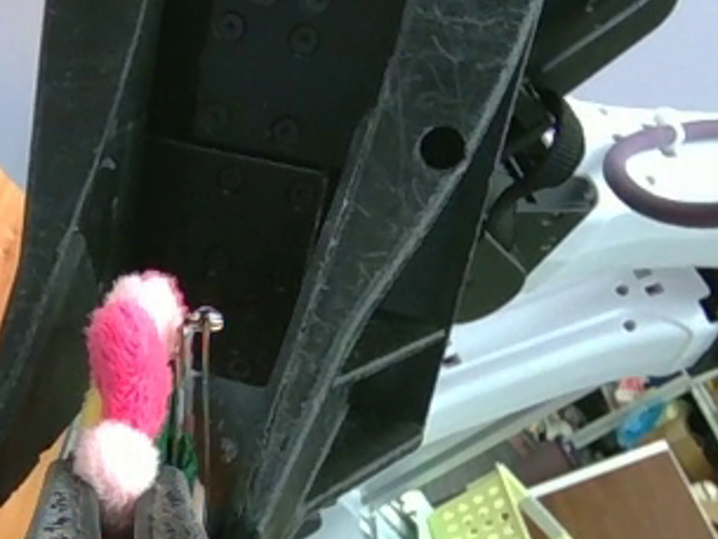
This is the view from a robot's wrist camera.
- How far back from the lens is pixel (410, 507) (meters)? Roughly is fine. Format: JSON
- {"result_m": 0.96}
- How far back from the lens is pixel (15, 78) (meters)? Roughly is fine. Format: JSON
- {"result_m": 0.72}
- How far back from the lens is pixel (330, 302) (meters)? Roughly is fine. Format: JSON
- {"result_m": 0.17}
- How far back from the lens is pixel (552, 335) (meters)? Roughly is fine. Format: JSON
- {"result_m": 0.50}
- How far back from the lens is pixel (373, 156) (meters)? Roughly is fine. Format: JSON
- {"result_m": 0.18}
- How far back from the lens is pixel (340, 29) (meters)? Roughly is fine. Format: JSON
- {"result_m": 0.20}
- For the log: distance between pixel (340, 29) and pixel (373, 156) (meters)? Roughly is fine. Format: JSON
- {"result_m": 0.04}
- what is distance of pixel (434, 137) to the camera
Answer in meters. Roughly is fine. Format: JSON
- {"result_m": 0.19}
